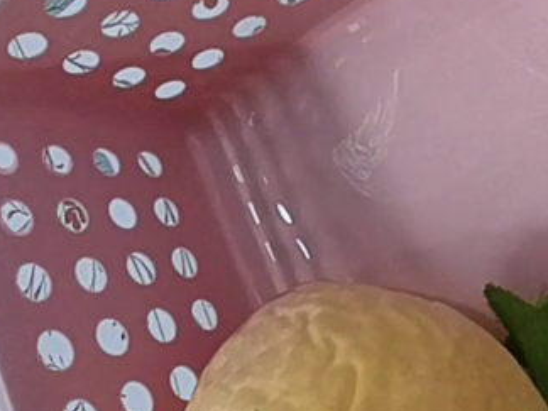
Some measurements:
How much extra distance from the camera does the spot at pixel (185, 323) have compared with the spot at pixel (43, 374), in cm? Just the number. 3.6
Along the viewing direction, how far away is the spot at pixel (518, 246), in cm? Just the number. 12.5
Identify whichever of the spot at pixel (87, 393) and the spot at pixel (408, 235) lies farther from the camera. spot at pixel (408, 235)
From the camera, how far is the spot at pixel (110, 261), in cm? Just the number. 13.2
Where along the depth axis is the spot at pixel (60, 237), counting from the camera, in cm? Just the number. 12.4
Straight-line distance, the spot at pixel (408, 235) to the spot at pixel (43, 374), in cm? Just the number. 9.1
